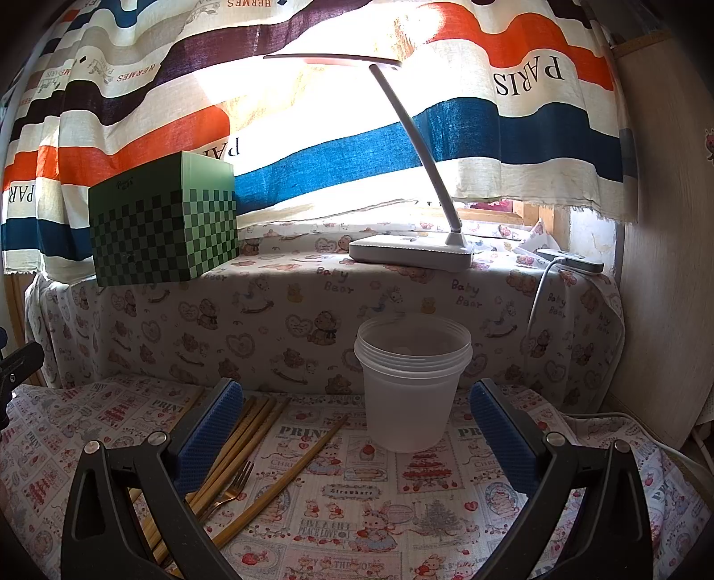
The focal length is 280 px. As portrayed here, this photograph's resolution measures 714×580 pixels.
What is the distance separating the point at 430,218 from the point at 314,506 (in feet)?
1.182

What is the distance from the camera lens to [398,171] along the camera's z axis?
324 millimetres

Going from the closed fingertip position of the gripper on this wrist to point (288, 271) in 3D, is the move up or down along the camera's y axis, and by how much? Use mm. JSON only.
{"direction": "up", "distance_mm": 65}

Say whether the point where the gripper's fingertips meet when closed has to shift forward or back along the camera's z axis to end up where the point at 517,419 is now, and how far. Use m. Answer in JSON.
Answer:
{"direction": "back", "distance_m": 0.057}

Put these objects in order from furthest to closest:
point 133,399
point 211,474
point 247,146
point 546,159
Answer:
point 247,146
point 133,399
point 546,159
point 211,474

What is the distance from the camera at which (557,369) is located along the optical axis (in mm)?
276

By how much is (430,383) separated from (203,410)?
151mm

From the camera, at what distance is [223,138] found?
1.120 feet

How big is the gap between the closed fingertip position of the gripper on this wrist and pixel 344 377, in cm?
17.4

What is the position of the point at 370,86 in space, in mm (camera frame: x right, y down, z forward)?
(18, -283, 280)

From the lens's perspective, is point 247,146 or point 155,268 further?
point 247,146

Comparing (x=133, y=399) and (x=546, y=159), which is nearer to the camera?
(x=546, y=159)

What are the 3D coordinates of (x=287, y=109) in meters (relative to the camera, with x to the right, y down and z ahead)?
(-0.101, -0.277, 0.316)

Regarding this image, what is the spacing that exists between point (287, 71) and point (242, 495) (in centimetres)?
51.5

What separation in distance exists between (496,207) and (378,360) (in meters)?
0.370

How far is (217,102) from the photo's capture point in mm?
289

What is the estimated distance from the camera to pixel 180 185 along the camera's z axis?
20.7cm

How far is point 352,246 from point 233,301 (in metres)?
0.139

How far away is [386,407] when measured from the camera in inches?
8.13

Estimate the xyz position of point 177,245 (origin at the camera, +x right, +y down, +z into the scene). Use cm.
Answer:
(-17.8, -5.5, 22.7)

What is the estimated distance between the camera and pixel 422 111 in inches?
9.74

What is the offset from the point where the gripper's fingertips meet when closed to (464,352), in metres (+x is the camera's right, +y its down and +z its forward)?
(0.080, 0.002, 0.062)

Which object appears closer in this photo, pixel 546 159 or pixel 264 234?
pixel 546 159

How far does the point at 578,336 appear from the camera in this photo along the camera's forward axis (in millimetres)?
276

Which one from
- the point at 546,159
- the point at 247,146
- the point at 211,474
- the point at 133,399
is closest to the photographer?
the point at 211,474

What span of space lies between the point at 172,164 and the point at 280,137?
18.0cm

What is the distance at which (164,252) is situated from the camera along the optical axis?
0.229m
